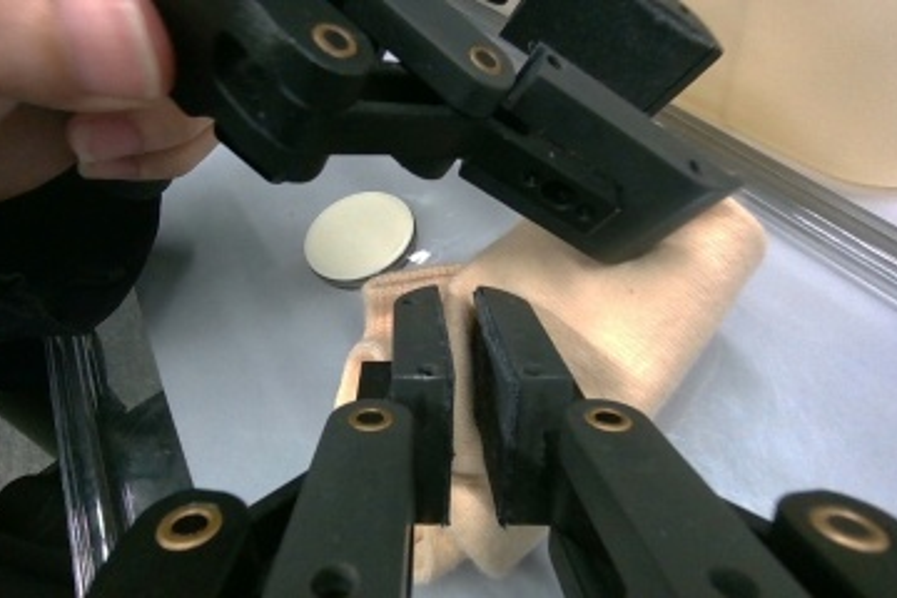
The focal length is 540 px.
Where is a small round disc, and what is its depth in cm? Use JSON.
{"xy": [360, 237], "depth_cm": 16.6}
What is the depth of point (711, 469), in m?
0.110
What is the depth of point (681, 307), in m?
0.081
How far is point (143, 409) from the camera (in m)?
0.154
